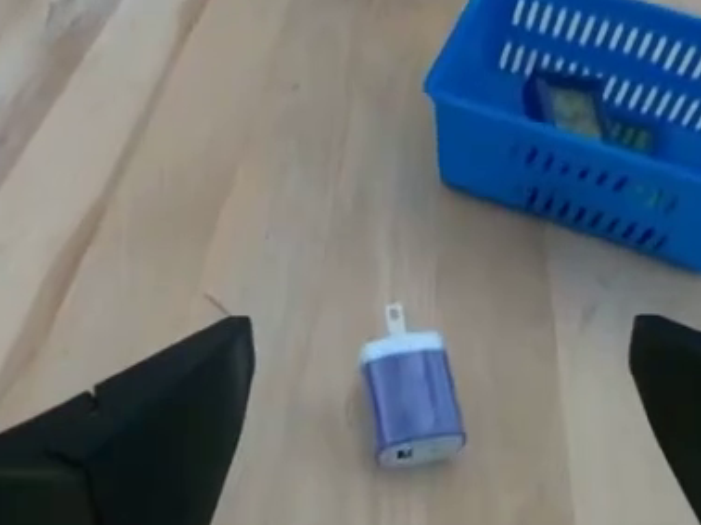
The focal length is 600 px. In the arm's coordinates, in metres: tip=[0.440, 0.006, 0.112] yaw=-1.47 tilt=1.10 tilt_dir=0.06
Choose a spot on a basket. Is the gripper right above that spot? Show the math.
Basket: at (696, 203)
Going straight down, the gripper lands at: (388, 520)
Error right in the image: about 0.108 m
Error up in the image: about 0.097 m
Image right, in the arm's axes = (cos(yaw), sin(yaw)) = (cos(-1.47), sin(-1.47)) = (0.101, -0.995)
Image up, in the arm's axes = (-sin(yaw), cos(yaw)) = (0.995, 0.101)
Move = error right * image right + error up * image up = 0.108 * (0.101, -0.995) + 0.097 * (0.995, 0.101) = (0.107, -0.098) m
New position = tip + move = (0.440, 0.006) + (0.107, -0.098) = (0.547, -0.092) m
Length of the move = sqrt(0.107^2 + (-0.098)^2) = 0.145 m
Lined up (within 0.02 m)? 0.145 >= 0.02, so no
